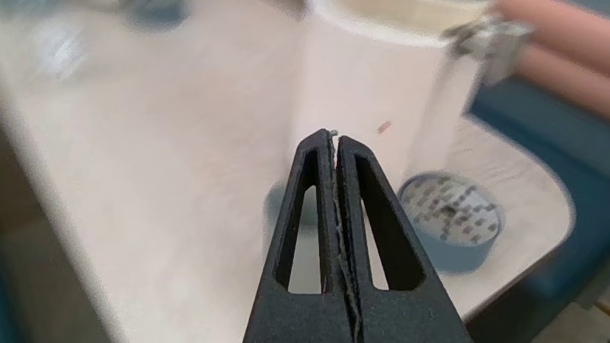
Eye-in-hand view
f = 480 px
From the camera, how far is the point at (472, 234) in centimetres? 56.0 cm
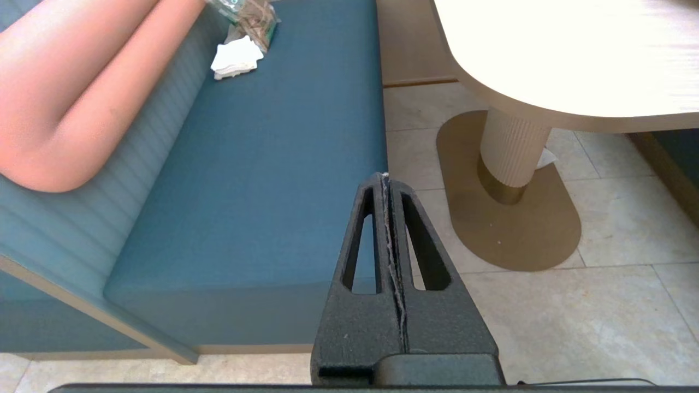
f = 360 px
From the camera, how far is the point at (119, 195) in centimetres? 66.5 cm
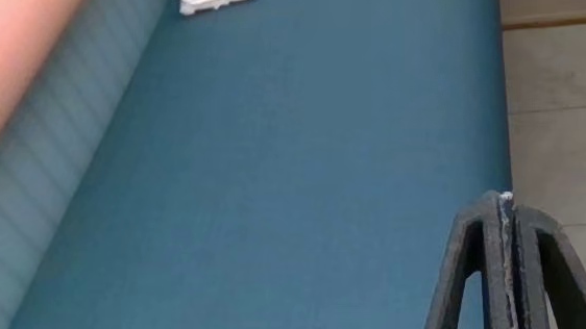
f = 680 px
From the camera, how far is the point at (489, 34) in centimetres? 87.7 cm
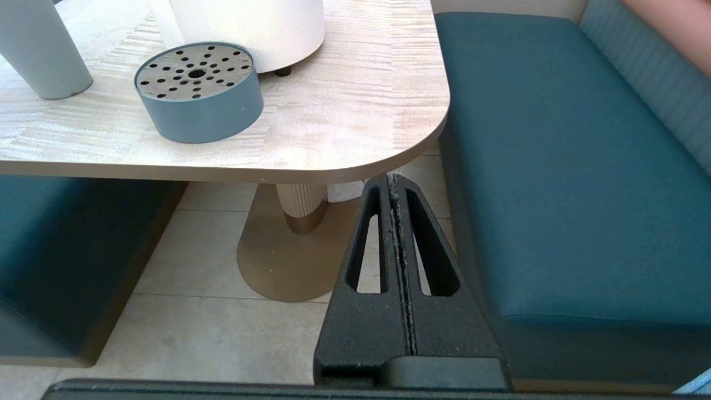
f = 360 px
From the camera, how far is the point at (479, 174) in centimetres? 76.2 cm
